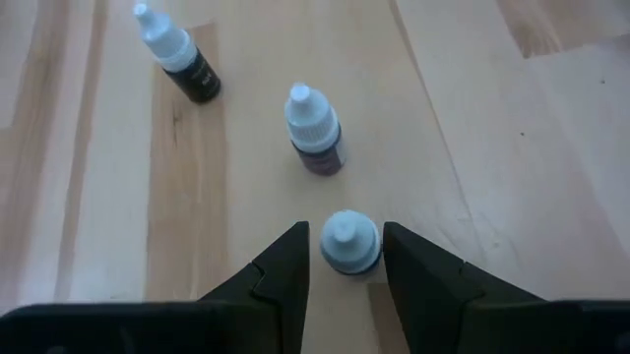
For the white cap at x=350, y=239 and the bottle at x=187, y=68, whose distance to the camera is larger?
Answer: bottle
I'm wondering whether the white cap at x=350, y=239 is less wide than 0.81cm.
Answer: no
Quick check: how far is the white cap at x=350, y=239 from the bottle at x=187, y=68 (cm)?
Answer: 10.4
